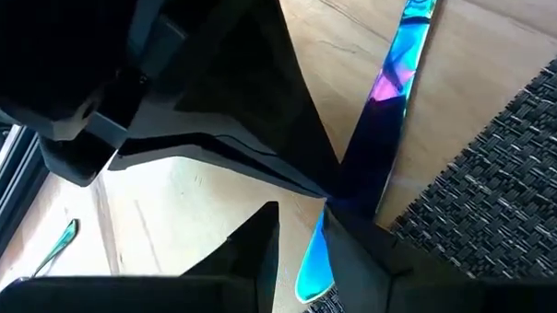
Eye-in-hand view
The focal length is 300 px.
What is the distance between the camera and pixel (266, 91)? 3.8 in
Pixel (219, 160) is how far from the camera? 4.1 in
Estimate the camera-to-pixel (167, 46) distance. 2.7 in
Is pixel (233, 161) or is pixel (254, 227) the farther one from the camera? pixel (233, 161)
